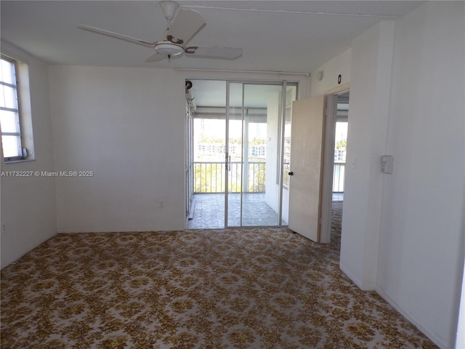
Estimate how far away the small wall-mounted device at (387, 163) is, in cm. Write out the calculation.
Edges: (386, 154), (386, 174)
Physical span ≈ 17.9 cm
Apparent span = 174 - 154 = 20 px
Focal length ≈ 270 px
Distance from the camera = focal length × physical span / apparent span = 270 × 17.9 / 20 = 241.7 cm
